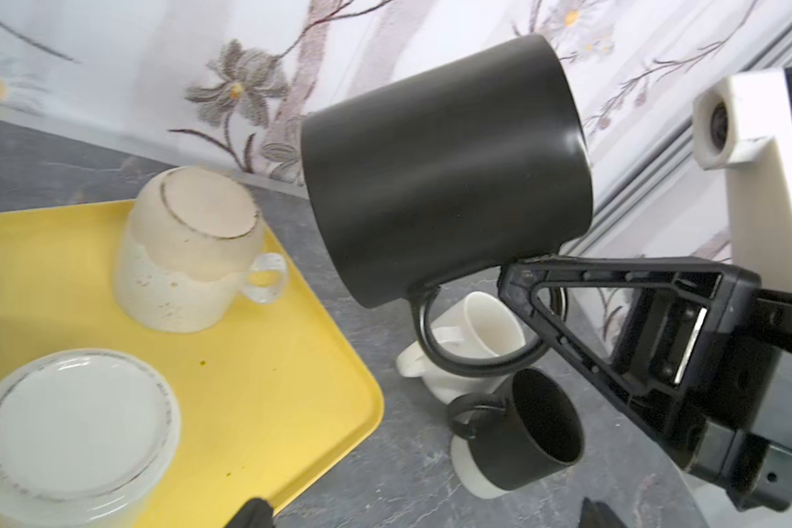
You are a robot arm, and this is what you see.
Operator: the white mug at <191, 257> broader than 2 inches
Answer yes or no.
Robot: yes
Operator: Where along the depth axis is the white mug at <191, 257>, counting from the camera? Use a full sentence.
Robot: From the viewpoint of this photo, the white mug at <191, 257> is 12.0 inches away.
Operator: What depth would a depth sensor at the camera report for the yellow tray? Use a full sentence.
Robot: The yellow tray sits 14.7 inches from the camera.
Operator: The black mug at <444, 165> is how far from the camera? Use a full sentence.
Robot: The distance from the camera to the black mug at <444, 165> is 6.1 inches.
